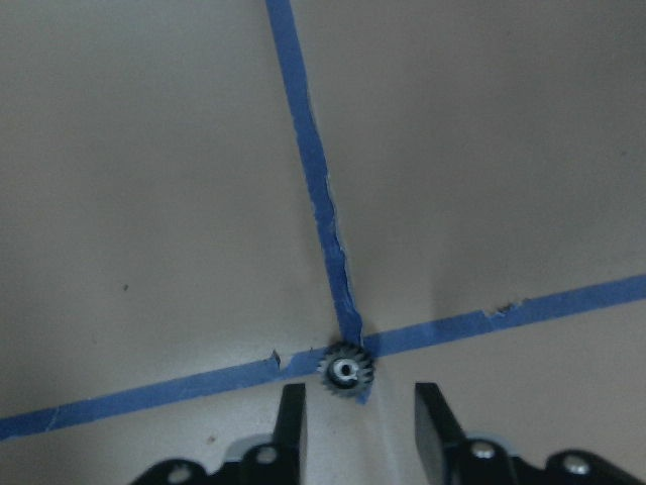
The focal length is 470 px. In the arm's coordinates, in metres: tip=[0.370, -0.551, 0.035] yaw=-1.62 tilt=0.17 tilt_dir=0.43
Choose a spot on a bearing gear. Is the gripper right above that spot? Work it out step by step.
Bearing gear: pixel (346, 368)
Where the gripper would land: (360, 382)
Error right in the image ~ -0.006 m
Error up in the image ~ 0.007 m
Image right, in the arm's axes = (cos(yaw), sin(yaw)) = (cos(-1.62), sin(-1.62)) = (-0.049, -0.999)
Image up, in the arm's axes = (-sin(yaw), cos(yaw)) = (0.999, -0.049)
Move = error right * image right + error up * image up = -0.006 * (-0.049, -0.999) + 0.007 * (0.999, -0.049) = (0.007, 0.006) m
Target = tip + move = (0.370, -0.551) + (0.007, 0.006) = (0.377, -0.545) m
Distance to move = sqrt(0.007**2 + 0.006**2) = 0.009 m
Lined up (within 0.02 m)? 0.009 < 0.02, so yes
